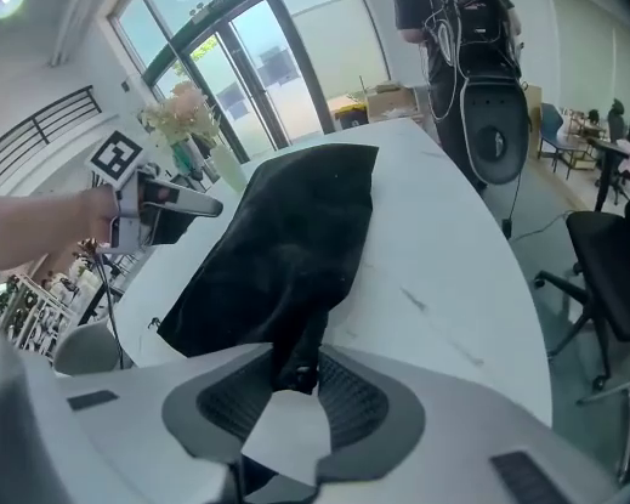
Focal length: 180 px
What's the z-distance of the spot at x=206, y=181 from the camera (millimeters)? Approximately 3132 mm.
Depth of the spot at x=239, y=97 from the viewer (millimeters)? Approximately 2139 mm.
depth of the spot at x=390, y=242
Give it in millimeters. Approximately 183 mm.
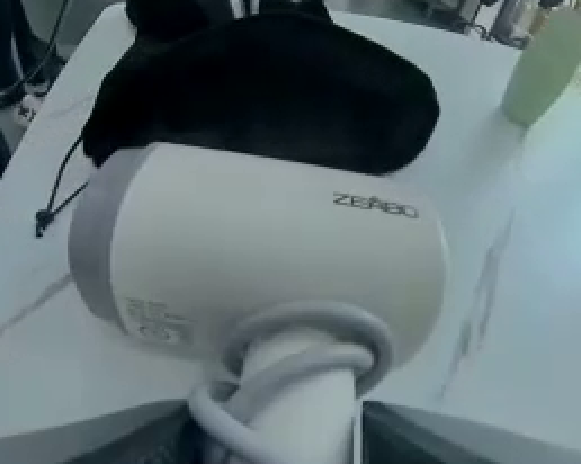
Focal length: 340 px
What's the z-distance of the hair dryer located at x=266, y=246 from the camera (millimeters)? Approximately 106 mm.
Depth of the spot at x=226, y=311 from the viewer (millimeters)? Approximately 110 mm.
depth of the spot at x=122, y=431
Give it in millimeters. Approximately 76 mm.
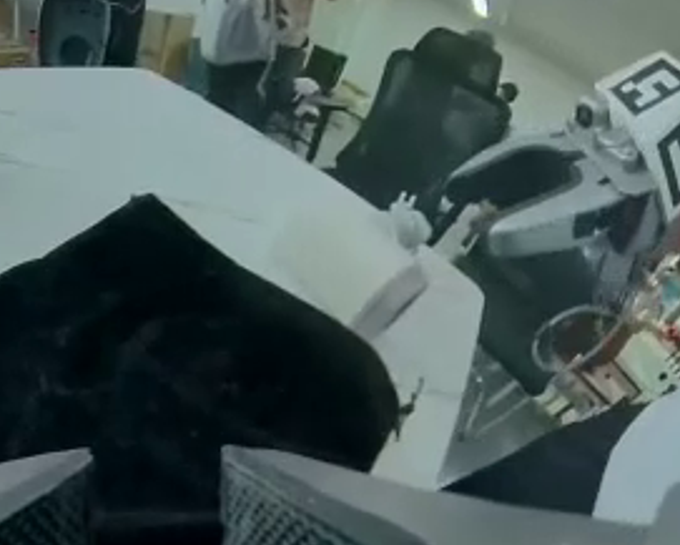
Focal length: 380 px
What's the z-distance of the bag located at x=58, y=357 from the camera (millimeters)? Approximately 148 mm.
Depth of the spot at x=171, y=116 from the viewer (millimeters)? Approximately 481 mm.
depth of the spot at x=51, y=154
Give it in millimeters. Approximately 275 mm.
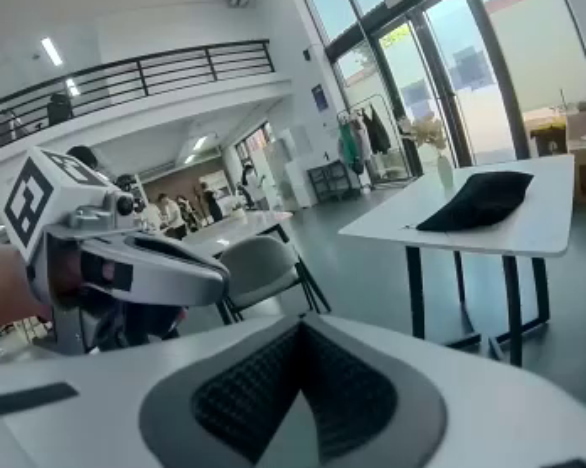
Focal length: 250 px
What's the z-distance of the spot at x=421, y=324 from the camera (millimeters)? Approximately 1042 mm.
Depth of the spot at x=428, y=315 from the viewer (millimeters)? Approximately 1371 mm.
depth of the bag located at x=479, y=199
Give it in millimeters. Approximately 585 mm.
